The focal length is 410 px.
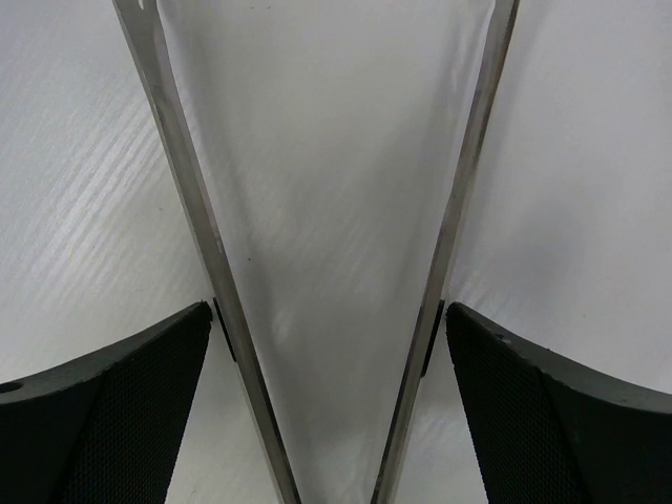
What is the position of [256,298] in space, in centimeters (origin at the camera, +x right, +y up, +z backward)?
(-2.9, -1.6, -14.9)

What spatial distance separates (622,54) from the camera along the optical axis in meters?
0.140

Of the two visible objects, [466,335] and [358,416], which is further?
[358,416]

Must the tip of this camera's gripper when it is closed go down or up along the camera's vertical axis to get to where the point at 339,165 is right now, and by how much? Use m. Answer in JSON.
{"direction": "up", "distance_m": 0.052}

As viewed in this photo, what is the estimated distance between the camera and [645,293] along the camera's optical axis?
148 mm

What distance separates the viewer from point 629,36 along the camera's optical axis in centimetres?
13.9

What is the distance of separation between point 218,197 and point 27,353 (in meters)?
0.093

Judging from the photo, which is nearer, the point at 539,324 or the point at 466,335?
the point at 466,335

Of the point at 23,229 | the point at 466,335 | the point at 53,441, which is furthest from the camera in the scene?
the point at 23,229

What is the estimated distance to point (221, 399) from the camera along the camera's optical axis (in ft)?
0.503

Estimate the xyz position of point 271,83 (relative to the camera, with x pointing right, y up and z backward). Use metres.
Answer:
(-0.022, 0.060, -0.142)

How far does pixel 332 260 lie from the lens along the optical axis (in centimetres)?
14.8

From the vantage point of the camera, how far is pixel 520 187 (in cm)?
14.4

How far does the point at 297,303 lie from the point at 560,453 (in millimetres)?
95

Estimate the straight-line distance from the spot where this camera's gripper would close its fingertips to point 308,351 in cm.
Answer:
1.6

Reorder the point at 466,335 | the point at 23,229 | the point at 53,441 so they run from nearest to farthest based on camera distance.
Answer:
the point at 53,441 < the point at 466,335 < the point at 23,229

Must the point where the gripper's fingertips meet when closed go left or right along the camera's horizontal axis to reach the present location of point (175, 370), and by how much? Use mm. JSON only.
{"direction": "left", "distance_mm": 41}

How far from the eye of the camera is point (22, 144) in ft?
0.474

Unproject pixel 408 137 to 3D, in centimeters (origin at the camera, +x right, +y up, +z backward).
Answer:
(2.5, 4.1, -14.3)

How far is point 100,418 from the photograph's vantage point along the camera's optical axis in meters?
0.078

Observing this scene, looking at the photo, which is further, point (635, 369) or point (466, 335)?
point (635, 369)

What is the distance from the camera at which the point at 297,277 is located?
0.487ft

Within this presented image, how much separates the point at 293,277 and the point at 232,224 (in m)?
0.029

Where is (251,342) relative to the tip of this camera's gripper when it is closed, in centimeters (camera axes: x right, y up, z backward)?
(-2.7, -1.2, -0.2)

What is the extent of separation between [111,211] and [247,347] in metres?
0.069

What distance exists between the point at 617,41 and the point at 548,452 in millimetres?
138

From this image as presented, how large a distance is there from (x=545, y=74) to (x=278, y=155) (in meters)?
0.097
